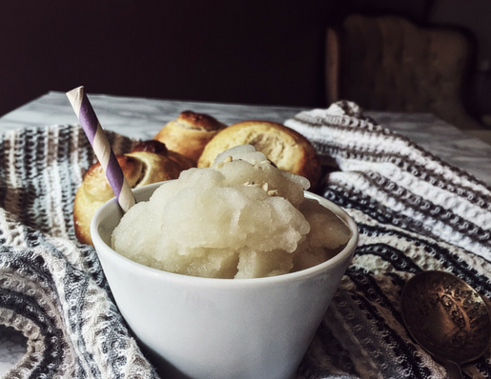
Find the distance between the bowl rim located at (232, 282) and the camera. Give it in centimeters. 24.5 centimeters
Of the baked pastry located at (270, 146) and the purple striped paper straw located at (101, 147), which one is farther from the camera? the baked pastry
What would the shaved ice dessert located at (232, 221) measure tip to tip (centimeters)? 8.3 centimeters
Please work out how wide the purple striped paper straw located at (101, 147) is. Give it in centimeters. 0.7 centimeters
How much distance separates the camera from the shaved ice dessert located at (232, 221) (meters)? 0.255 meters
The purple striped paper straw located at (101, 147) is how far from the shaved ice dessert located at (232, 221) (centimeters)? 7.9 centimeters
